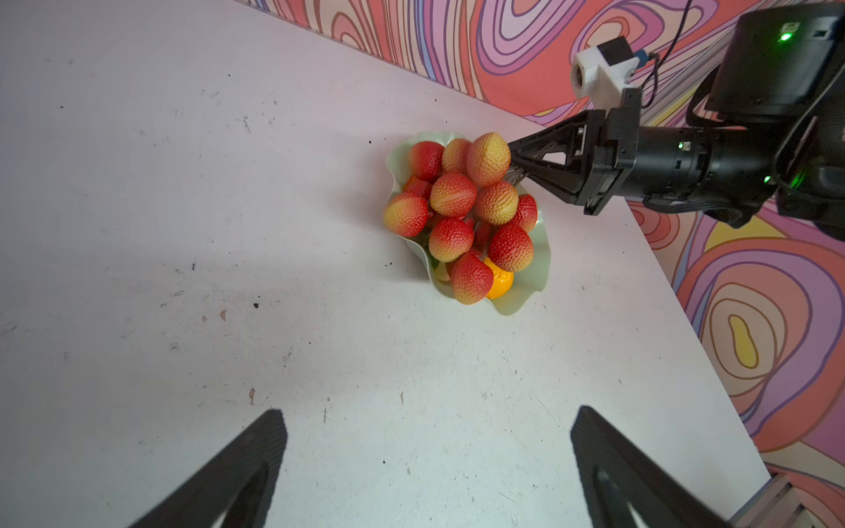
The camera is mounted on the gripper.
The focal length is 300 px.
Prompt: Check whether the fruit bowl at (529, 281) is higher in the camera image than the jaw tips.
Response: Yes.

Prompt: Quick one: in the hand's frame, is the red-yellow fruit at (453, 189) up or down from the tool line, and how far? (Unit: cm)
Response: Up: 2.1 cm.

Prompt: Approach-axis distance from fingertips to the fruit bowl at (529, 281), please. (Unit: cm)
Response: 24.7 cm.

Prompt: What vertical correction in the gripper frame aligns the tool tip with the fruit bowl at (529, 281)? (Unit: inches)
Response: Down: 3.8 in.

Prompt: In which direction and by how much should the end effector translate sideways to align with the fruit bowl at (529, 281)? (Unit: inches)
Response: Right: 5.2 in.

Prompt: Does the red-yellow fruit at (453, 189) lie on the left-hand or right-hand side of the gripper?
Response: Right.

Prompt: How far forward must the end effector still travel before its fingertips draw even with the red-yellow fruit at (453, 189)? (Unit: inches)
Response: 7.9 in.

